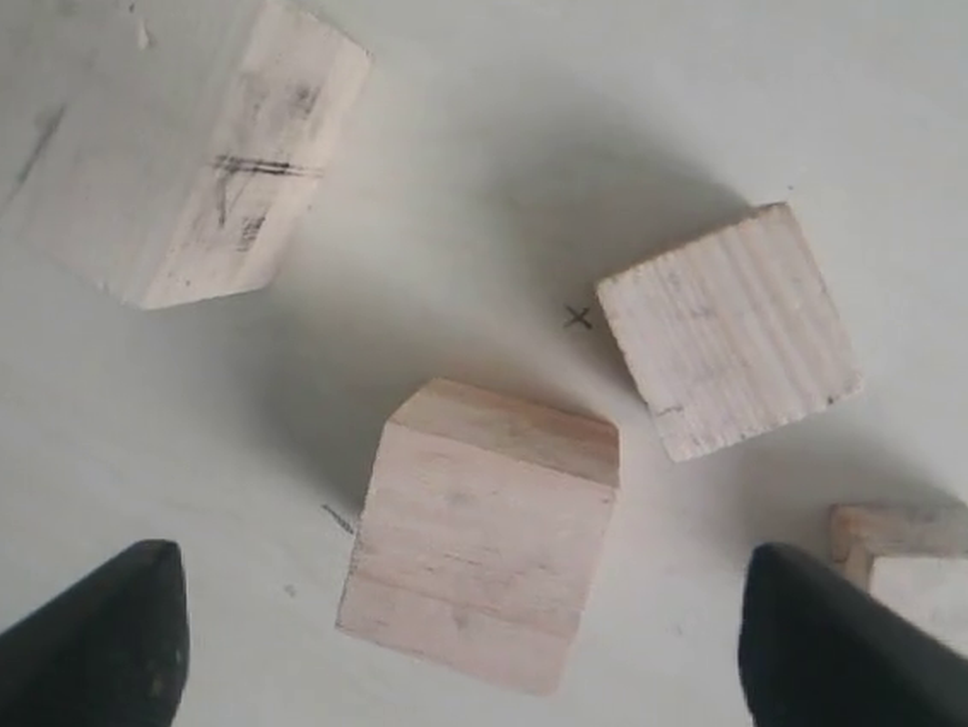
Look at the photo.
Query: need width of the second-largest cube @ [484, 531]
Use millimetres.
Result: Approximately 60 mm
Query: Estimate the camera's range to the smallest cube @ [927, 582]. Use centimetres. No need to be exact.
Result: Approximately 22 cm
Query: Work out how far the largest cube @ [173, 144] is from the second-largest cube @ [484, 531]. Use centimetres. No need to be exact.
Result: Approximately 12 cm
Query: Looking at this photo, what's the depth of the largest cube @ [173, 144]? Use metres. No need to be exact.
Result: Approximately 0.19 m
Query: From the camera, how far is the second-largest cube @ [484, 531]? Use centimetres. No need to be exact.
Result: Approximately 21 cm
